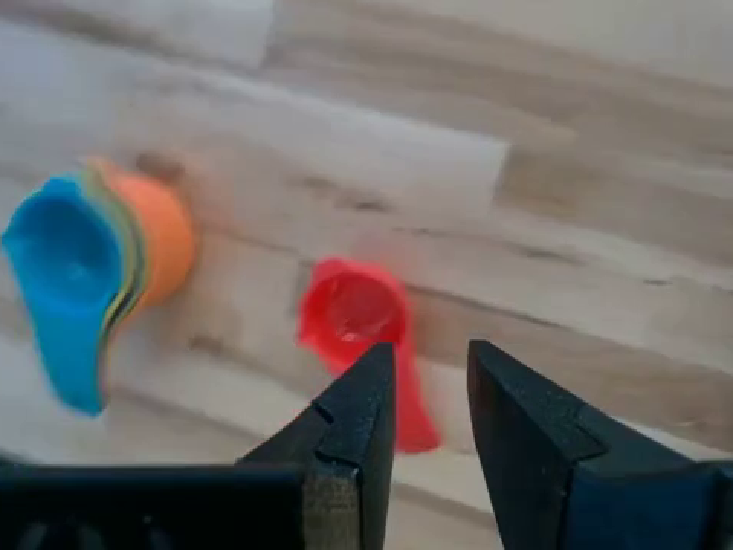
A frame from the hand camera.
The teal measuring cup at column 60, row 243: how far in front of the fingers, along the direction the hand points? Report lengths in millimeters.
161
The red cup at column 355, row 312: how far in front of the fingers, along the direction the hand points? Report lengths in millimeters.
173
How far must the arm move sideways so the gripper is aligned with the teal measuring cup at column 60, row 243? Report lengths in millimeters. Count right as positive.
-191
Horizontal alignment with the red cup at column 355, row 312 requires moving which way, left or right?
left
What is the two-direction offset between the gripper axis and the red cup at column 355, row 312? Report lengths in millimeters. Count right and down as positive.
(-31, 68)
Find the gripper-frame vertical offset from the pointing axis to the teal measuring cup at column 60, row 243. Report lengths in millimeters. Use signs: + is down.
22
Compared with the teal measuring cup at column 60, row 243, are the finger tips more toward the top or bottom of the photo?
bottom
